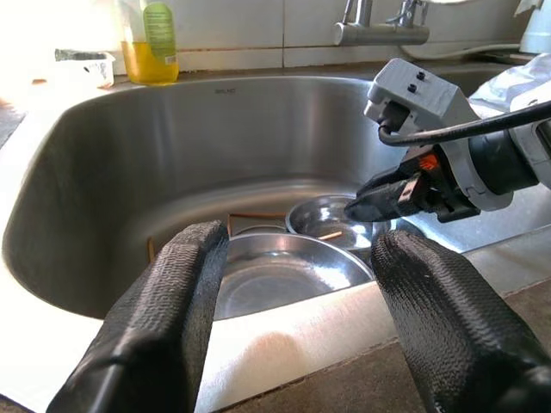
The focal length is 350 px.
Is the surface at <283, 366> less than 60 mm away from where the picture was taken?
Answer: No.
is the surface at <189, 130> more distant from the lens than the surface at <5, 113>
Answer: Yes.
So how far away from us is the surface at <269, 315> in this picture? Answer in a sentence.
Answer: I'd estimate 114 mm.
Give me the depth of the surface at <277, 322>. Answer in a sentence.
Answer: I'd say 112 mm.
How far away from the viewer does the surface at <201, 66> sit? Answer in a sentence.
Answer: Its depth is about 552 mm.
